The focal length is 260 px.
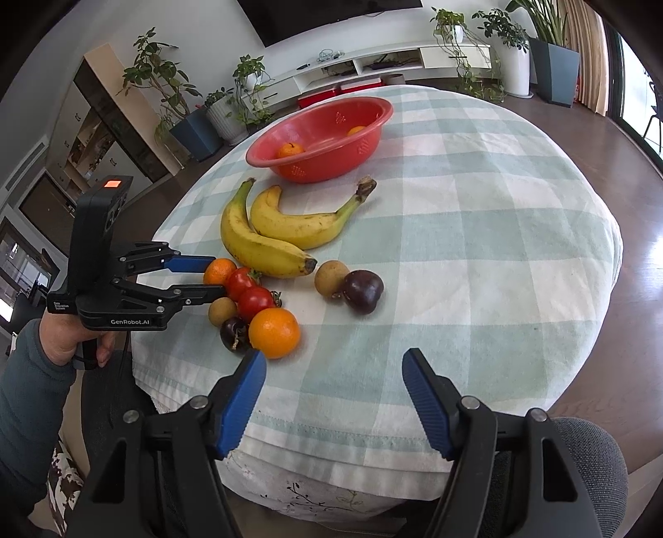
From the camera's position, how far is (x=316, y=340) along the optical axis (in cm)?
18.2

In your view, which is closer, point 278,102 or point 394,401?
point 394,401

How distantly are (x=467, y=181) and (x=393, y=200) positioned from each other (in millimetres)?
82

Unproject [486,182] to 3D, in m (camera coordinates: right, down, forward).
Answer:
(0.153, -0.104, 0.204)

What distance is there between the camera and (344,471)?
0.120 m

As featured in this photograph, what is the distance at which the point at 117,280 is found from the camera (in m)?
0.161

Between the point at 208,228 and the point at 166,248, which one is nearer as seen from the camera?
the point at 166,248

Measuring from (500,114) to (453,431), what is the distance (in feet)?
1.461

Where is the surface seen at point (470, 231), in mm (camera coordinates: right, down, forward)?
(114, -47, 184)

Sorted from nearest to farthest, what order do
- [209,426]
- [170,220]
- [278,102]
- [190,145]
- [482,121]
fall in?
[209,426] → [482,121] → [170,220] → [278,102] → [190,145]

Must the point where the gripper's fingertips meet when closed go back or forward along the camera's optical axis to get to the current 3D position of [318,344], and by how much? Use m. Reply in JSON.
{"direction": "forward", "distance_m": 0.051}

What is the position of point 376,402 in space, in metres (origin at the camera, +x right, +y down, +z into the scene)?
(0.027, 0.071, 0.144)

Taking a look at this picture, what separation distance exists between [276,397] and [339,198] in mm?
204

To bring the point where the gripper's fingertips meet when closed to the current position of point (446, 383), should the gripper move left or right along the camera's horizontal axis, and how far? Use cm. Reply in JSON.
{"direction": "right", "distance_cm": 4.1}

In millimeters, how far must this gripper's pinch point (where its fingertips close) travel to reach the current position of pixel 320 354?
47

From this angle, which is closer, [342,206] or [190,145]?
[342,206]

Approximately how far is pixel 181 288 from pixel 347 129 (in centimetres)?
31.6

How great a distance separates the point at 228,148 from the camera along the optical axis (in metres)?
2.101

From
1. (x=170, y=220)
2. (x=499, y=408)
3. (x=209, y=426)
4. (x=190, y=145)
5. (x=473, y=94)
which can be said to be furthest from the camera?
(x=190, y=145)

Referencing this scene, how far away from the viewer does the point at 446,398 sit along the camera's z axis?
0.242 feet

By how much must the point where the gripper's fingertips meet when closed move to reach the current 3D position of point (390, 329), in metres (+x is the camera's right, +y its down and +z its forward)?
(0.038, -0.008, 0.038)

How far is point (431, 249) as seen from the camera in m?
0.190

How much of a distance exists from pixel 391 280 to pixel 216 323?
153 mm

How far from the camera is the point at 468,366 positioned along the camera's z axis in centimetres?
13.4

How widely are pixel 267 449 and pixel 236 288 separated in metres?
0.133

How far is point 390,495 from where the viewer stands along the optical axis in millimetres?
101

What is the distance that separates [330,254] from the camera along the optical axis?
0.735 feet
